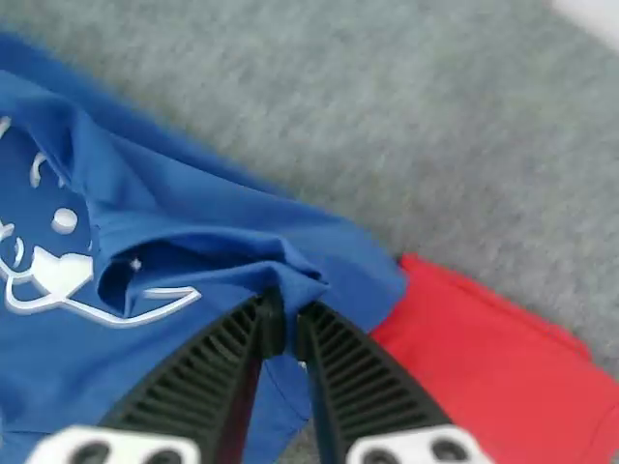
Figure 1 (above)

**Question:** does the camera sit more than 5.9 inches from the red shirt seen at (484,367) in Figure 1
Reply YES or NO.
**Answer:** YES

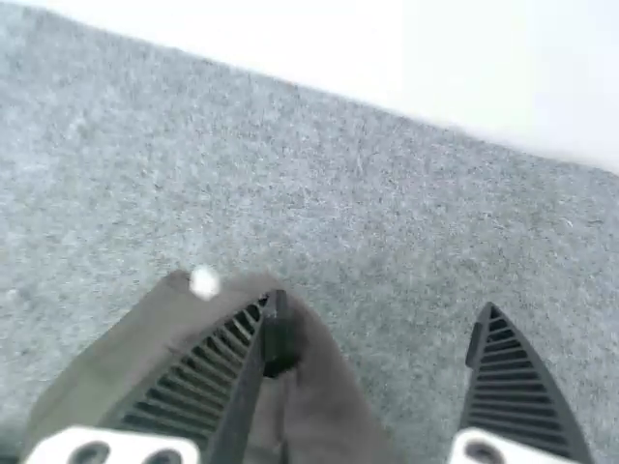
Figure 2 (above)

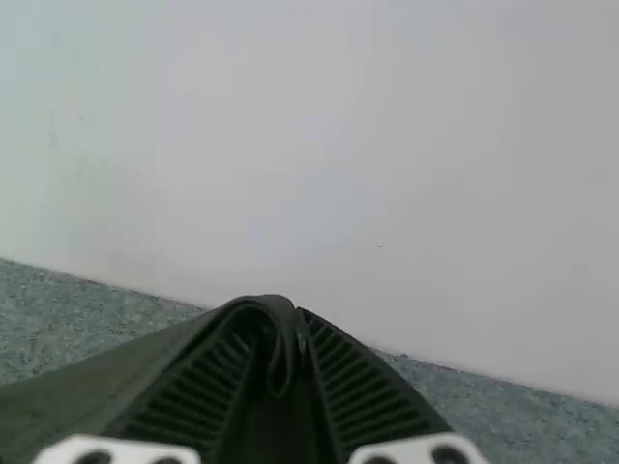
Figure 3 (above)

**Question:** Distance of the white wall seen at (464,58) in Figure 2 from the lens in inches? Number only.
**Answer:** 10.6

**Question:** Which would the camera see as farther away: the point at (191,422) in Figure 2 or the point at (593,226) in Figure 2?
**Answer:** point at (593,226) in Figure 2

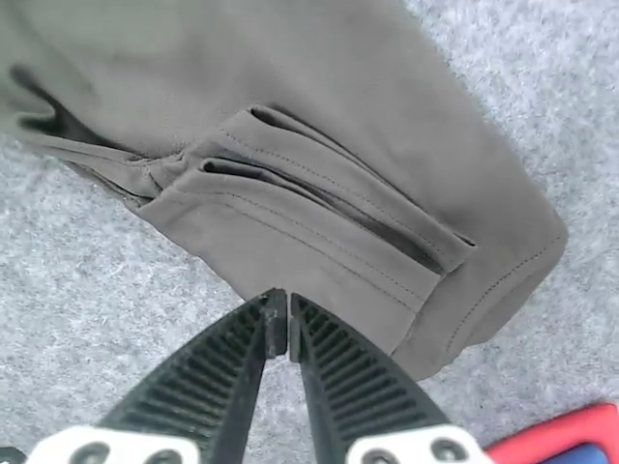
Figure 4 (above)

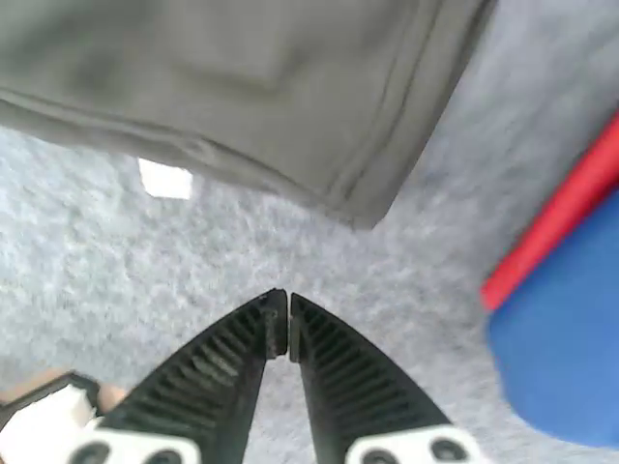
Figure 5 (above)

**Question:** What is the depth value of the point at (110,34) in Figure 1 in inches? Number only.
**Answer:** 9.4

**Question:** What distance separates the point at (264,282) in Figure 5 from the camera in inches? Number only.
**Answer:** 7.6

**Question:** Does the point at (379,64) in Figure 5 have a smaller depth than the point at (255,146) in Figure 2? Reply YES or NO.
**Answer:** YES

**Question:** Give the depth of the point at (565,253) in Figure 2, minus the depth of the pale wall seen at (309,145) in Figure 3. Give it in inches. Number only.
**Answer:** -2.7

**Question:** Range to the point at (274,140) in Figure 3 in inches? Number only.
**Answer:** 13.8

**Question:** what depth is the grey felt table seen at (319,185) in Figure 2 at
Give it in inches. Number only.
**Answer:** 11.4

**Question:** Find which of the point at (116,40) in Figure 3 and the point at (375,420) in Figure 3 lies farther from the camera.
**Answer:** point at (116,40) in Figure 3

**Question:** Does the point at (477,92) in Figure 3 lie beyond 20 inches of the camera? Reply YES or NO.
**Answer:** NO

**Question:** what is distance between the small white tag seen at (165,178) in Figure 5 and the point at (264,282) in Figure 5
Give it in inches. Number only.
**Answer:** 2.4

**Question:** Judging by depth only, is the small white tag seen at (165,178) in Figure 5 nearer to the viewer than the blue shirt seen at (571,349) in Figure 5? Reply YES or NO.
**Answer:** NO

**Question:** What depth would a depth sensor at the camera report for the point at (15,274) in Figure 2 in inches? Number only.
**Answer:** 10.1

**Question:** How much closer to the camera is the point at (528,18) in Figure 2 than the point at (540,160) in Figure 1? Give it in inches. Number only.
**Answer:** 2.6

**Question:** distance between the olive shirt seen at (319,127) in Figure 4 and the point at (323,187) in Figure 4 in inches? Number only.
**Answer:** 0.9

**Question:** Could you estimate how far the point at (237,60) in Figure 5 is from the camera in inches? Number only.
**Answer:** 5.7

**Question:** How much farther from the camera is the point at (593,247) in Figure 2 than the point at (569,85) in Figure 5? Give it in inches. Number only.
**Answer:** 5.6

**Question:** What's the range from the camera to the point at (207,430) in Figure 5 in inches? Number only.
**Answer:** 3.1

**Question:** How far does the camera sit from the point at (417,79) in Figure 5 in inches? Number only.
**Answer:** 5.7

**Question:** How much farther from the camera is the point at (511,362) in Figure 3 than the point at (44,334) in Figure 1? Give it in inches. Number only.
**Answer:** 10.9

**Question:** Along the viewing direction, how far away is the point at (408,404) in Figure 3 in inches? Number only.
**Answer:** 3.5

